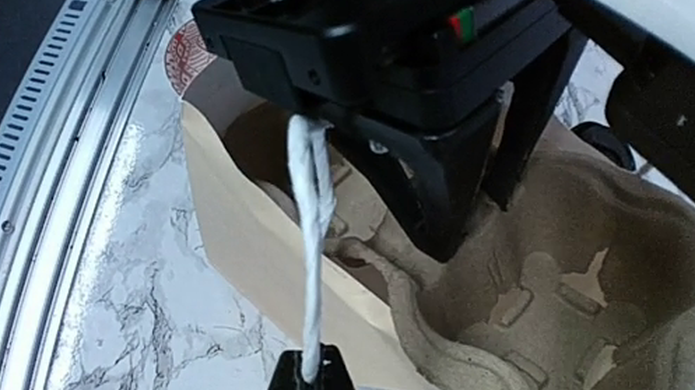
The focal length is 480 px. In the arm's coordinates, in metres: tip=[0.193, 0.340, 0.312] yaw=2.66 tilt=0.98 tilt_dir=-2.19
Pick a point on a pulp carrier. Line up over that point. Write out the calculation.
Pulp carrier: pixel (567, 312)
Where the gripper would land: (228, 373)
Gap right in the picture ≈ 0.108 m
Gap up in the picture ≈ 0.014 m
Picture right, in the arm's axes = (cos(yaw), sin(yaw)) = (cos(2.66), sin(2.66)) = (-0.886, 0.463)
Picture up, in the arm's axes = (-sin(yaw), cos(yaw)) = (-0.463, -0.886)
Move = gap right * picture right + gap up * picture up = 0.108 * (-0.886, 0.463) + 0.014 * (-0.463, -0.886) = (-0.102, 0.038) m
Goal = tip + move = (0.193, 0.340) + (-0.102, 0.038) = (0.091, 0.378) m
Length of the move = sqrt((-0.102)^2 + 0.038^2) = 0.109 m
Lined up before moving (within 0.02 m)? 0.109 >= 0.02, so no
